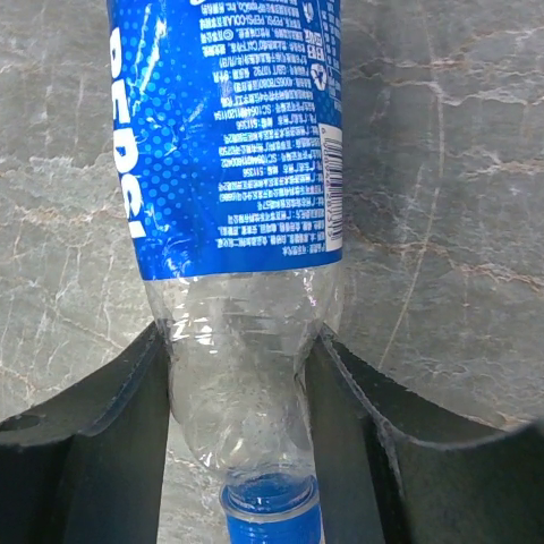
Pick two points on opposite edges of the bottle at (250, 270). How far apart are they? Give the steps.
Physical span ≈ 5.2 cm
Endpoints: (141, 273), (339, 269)
Span in pixels = sqrt((339 - 141)^2 + (273 - 269)^2) = 198 px
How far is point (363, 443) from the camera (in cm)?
7.8
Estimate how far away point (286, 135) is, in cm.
11.9
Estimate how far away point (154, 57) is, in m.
0.116
